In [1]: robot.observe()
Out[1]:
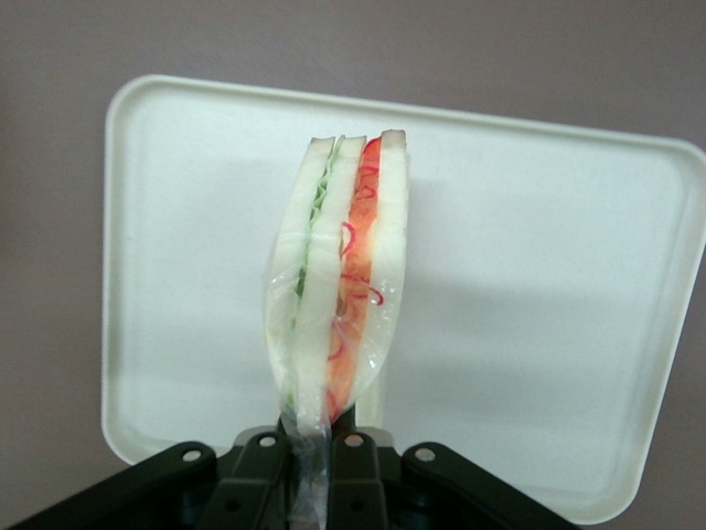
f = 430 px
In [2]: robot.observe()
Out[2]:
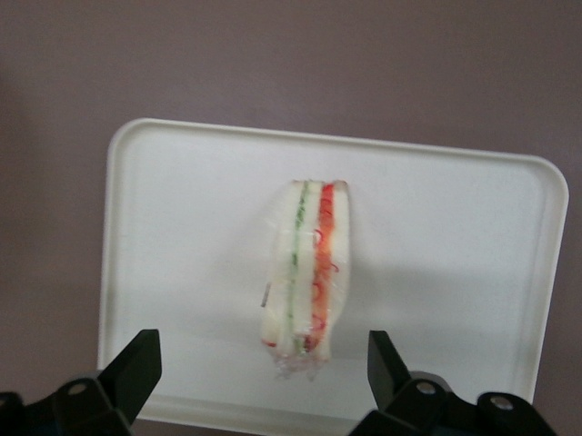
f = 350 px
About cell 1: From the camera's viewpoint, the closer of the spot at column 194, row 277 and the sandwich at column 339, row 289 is the sandwich at column 339, row 289.
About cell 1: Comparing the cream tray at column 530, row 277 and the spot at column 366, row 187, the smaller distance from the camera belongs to the spot at column 366, row 187.
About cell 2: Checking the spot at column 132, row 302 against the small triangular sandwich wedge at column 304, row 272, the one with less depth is the small triangular sandwich wedge at column 304, row 272.
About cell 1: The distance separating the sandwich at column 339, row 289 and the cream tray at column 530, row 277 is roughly 0.184 meters.
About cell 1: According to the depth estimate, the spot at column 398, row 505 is 0.107 meters from the camera.
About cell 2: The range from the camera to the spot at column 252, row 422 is 0.320 meters.
